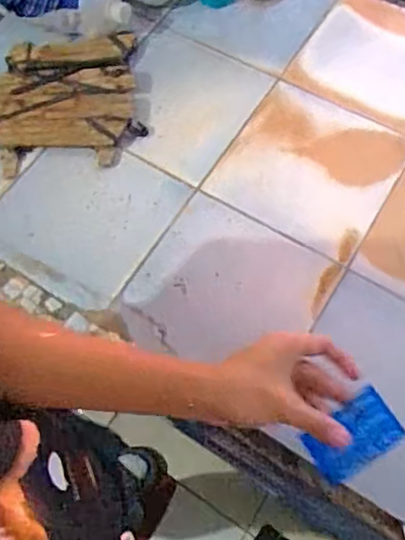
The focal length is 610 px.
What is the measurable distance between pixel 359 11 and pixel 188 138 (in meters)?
0.320

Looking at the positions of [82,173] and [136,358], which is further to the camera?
[82,173]

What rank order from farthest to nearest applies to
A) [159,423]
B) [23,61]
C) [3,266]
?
[159,423] > [23,61] > [3,266]

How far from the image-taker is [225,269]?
27.98 inches

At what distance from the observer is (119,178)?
0.780m

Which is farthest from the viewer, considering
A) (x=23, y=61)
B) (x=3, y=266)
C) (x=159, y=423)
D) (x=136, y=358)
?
(x=159, y=423)

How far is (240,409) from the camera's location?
1.675 ft

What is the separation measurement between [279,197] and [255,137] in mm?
97

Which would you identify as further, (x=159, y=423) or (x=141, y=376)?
(x=159, y=423)

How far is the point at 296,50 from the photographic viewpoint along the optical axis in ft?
2.905

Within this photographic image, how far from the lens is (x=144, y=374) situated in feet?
1.648

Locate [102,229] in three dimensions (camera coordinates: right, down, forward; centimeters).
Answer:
(-12.3, -4.9, 74.7)

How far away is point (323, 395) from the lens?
0.547 meters

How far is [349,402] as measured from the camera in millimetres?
535

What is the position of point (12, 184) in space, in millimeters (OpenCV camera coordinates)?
(-246, -111, 782)

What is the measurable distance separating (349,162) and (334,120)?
68 millimetres

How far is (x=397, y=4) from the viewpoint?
886 millimetres

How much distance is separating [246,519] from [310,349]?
1138mm

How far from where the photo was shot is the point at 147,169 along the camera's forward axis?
78.3 centimetres

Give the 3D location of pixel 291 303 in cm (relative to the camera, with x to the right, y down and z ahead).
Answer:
(9.9, 3.6, 68.4)

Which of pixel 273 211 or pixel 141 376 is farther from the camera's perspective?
pixel 273 211

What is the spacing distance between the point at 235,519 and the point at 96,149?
111.1 centimetres

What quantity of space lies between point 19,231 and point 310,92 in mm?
424
